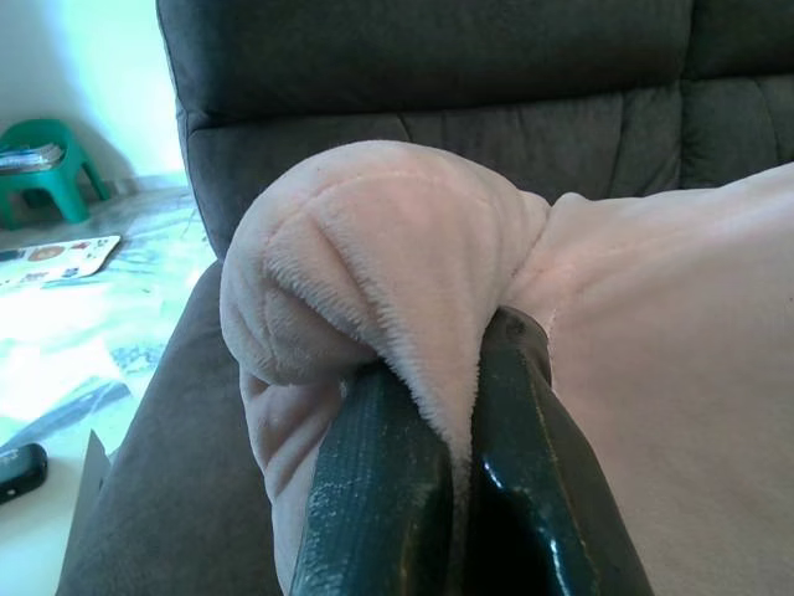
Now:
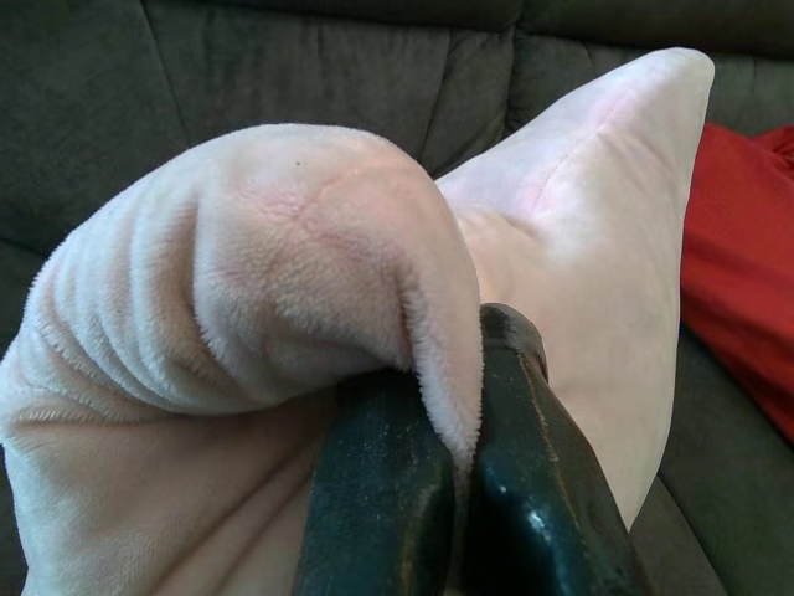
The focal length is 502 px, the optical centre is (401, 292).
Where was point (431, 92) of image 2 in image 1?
[612, 143]
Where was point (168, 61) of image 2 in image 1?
hidden
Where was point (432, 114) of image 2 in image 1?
[615, 161]
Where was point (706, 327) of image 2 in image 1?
out of view
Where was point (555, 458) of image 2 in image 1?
on the gripper
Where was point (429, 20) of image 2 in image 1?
[604, 88]
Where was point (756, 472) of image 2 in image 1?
out of view
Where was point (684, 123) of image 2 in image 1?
out of view
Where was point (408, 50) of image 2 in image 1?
[589, 114]
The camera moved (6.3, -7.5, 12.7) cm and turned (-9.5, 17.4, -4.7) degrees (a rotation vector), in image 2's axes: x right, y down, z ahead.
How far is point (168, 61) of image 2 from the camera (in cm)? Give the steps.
Same point in image 1: hidden, so can't triangulate
Depth ~ 43.4 cm
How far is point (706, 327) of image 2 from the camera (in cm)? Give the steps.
Same point in image 1: out of view, so can't triangulate
Depth ~ 59.7 cm
